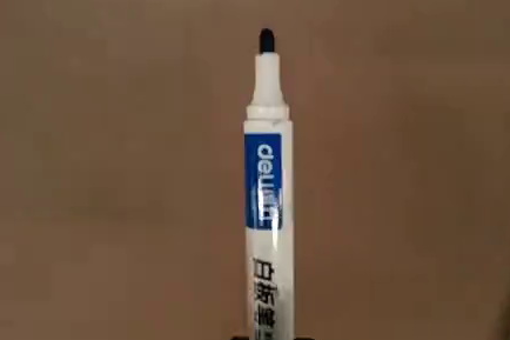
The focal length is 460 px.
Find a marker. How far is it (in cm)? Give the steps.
Location: (268, 160)
Edge pixels: (246, 246), (293, 245)
Span in pixels = sqrt((293 - 246)^2 + (246 - 245)^2) = 47 px
Real span: about 1.4 cm
Depth = focal length * real span / span in pixels = 460 * 1.4 / 47 = 13.7 cm
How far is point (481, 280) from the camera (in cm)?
27.9
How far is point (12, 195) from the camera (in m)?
0.291
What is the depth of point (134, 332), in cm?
32.7
